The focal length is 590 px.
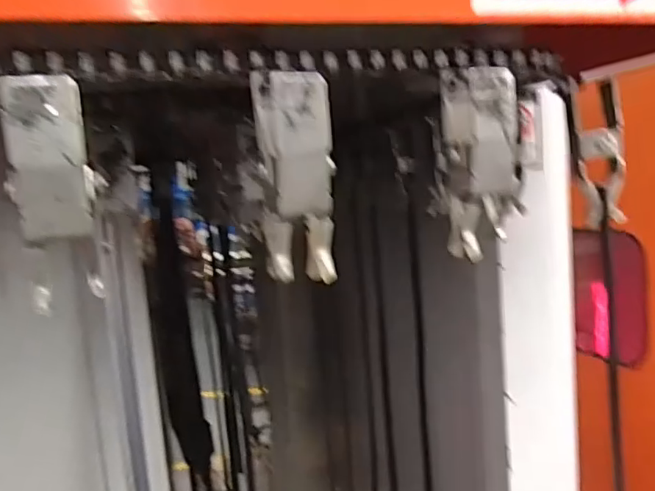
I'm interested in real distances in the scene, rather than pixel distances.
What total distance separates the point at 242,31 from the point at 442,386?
2.345 feet

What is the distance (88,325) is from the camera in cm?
50.1

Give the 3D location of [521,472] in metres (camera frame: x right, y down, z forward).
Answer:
(0.217, 0.253, 0.654)

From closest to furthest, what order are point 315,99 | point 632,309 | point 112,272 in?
point 315,99 → point 112,272 → point 632,309

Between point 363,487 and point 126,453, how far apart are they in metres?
0.607

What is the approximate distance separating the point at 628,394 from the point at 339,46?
1119 millimetres

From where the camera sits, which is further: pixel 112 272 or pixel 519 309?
pixel 519 309

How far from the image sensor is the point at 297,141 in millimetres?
259

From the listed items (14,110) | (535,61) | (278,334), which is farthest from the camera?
(278,334)

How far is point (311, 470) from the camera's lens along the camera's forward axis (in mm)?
1928

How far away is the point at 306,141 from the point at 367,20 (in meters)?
0.075

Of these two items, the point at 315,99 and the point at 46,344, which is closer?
the point at 315,99

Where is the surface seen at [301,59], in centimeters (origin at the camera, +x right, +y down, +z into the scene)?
(-1.3, -9.4, 29.6)

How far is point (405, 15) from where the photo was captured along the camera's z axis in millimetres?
289

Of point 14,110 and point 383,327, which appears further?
point 383,327

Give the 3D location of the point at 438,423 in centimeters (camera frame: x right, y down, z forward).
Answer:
(17.5, 28.1, 92.2)

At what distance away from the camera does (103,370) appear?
0.506 m

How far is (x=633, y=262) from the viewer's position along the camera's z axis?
1.143 m

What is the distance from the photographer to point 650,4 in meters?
0.322

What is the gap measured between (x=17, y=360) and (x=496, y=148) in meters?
0.432

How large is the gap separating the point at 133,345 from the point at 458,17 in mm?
377

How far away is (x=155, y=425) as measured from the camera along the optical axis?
527 mm

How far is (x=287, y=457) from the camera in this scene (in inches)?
76.17
